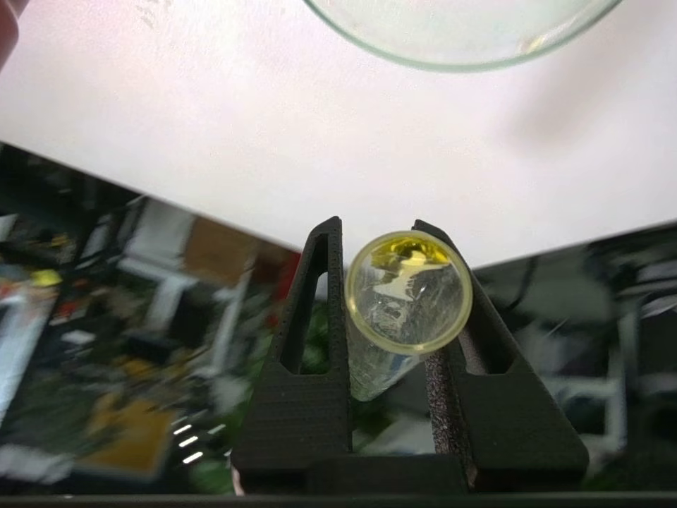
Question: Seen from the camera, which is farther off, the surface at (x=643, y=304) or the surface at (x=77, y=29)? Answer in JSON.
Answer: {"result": "surface at (x=643, y=304)"}

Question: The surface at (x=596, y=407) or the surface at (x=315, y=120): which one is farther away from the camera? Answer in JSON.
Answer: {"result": "surface at (x=596, y=407)"}

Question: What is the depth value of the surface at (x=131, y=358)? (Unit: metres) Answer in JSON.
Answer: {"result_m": 2.67}

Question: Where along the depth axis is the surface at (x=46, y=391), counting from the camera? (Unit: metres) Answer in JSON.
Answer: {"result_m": 2.73}

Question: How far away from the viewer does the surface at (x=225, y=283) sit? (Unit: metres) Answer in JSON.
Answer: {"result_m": 2.42}

